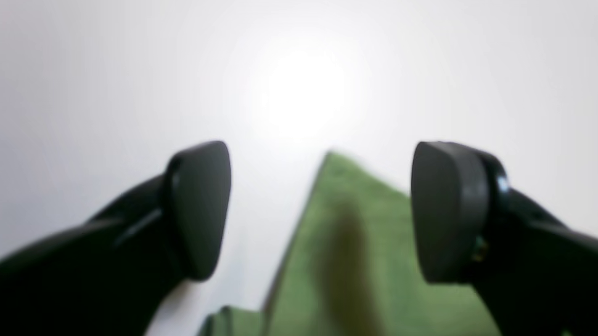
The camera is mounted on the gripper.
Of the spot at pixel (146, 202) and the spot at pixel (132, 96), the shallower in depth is the spot at pixel (146, 202).
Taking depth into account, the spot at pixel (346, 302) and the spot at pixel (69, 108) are 0.155 metres apart.
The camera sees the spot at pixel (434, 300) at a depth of 0.169 metres.
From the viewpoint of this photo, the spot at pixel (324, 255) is 0.163 metres away.
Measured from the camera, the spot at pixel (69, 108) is 0.157 metres away.
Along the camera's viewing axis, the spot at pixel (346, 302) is 0.160 metres out.
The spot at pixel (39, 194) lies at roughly 0.149 metres from the camera.
